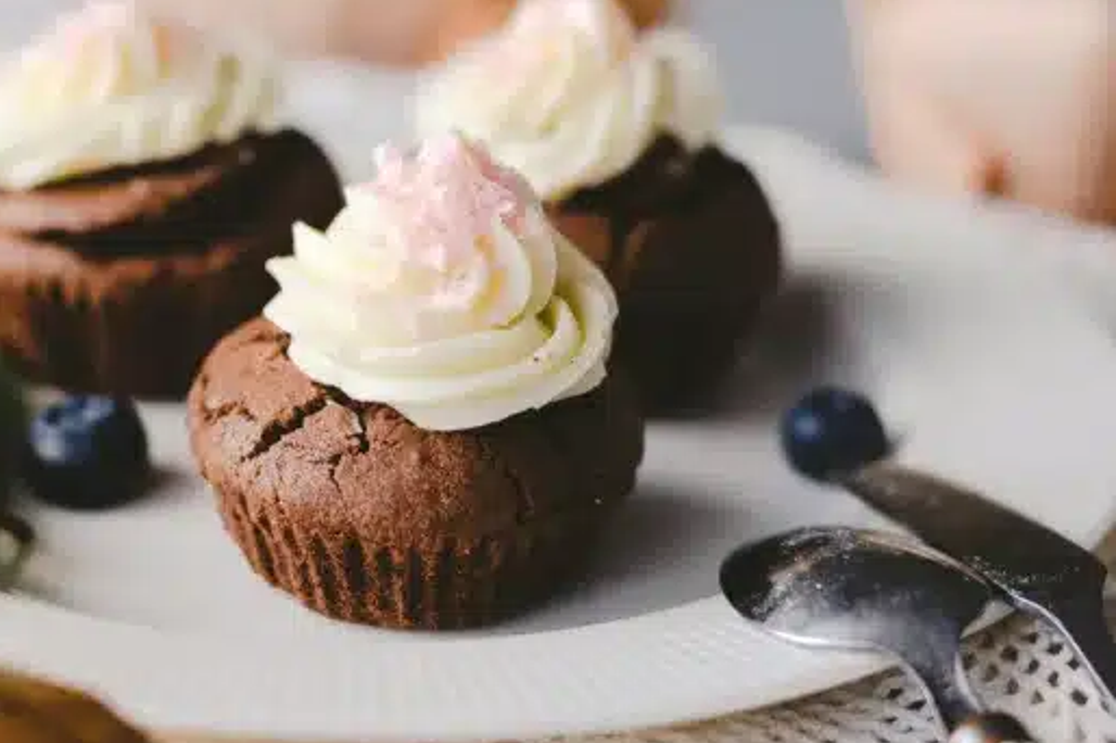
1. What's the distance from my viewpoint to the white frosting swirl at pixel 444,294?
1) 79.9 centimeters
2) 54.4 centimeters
2)
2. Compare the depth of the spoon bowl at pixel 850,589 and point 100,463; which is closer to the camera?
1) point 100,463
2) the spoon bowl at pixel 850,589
2)
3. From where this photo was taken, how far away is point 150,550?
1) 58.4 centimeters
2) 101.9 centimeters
1)
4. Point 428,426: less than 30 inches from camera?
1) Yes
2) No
1)
